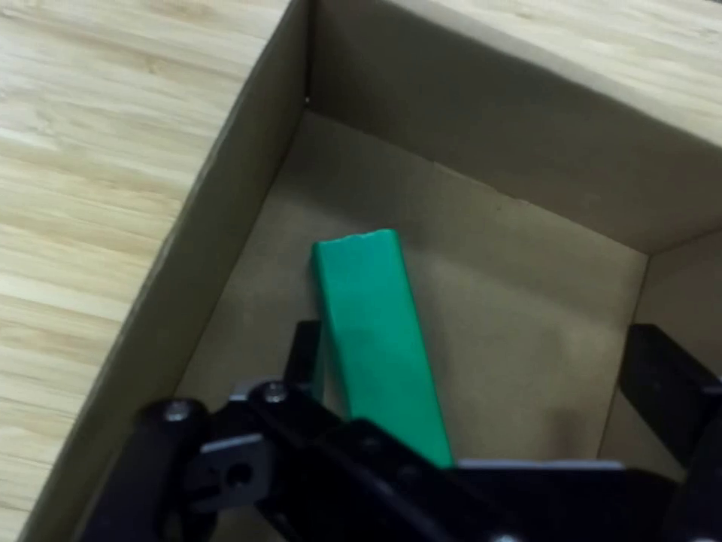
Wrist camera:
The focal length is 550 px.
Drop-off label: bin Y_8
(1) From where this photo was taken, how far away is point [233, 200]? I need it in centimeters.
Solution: 15.2
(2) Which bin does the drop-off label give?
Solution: Bin Y_8
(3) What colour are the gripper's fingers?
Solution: The gripper's fingers are black.
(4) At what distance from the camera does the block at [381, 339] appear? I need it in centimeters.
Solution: 17.1
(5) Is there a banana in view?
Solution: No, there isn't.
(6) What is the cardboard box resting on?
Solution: A light wooden surface.
